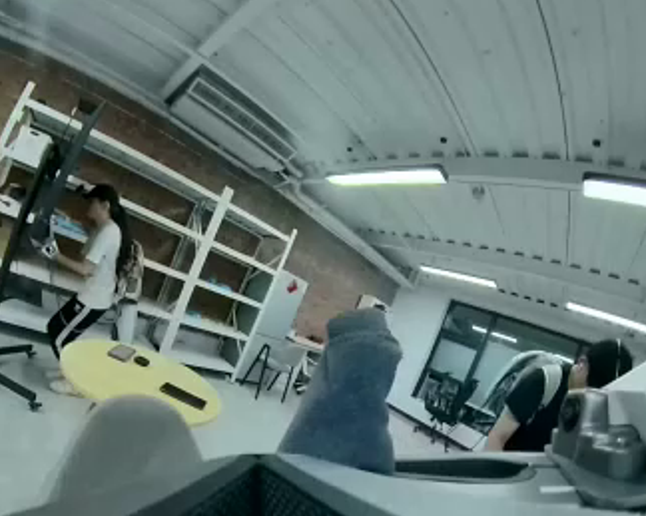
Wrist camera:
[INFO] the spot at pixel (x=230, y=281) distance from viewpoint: 3.5 metres
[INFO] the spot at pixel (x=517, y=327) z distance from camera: 5.1 metres
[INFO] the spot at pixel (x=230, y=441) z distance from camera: 1.9 metres
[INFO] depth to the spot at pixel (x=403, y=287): 6.4 metres
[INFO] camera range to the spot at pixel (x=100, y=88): 2.3 metres
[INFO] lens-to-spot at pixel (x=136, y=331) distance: 2.7 metres
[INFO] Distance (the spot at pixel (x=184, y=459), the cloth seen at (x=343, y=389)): 0.7 metres
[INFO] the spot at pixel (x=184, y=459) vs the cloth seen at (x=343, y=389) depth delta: 0.4 metres
